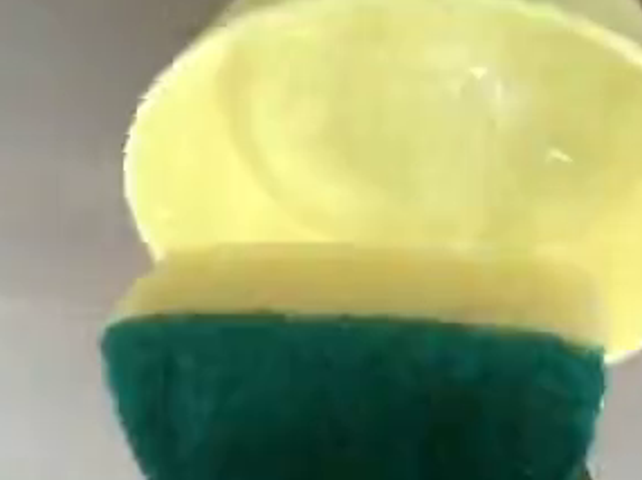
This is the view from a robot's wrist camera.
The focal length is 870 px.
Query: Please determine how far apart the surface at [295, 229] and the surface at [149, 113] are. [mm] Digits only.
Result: 74
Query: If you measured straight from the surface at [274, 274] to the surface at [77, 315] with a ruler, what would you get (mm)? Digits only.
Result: 203
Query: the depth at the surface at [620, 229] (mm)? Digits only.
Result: 186
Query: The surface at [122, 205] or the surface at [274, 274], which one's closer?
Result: surface at [274, 274]
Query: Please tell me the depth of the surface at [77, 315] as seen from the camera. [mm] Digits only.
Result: 301
